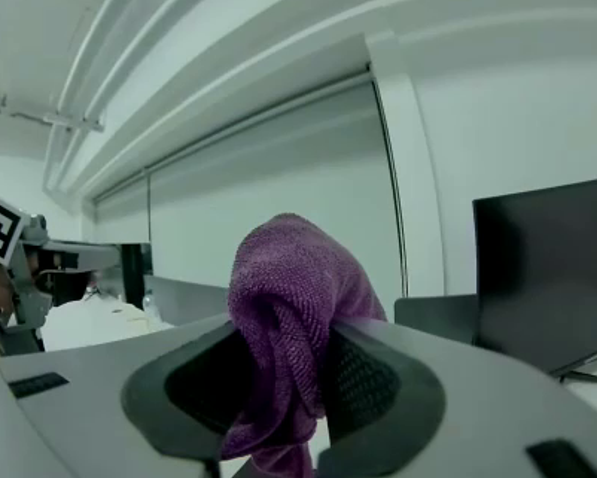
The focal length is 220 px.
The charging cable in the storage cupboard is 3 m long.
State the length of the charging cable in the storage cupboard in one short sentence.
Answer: The charging cable is 3 m long.
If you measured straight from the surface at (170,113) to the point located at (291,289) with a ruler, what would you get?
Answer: 139.3 centimetres
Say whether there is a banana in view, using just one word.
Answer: No
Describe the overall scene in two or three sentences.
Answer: A gripper with dark fingers holds up a purple textured cloth in the center of the view. Behind it are pale walls, large window blinds and white pipes near the ceiling. A dark monitor stands on the right, and some robotic equipment is visible on the left.
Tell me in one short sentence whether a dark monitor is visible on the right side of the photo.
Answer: Yes, a dark monitor is visible on the right.
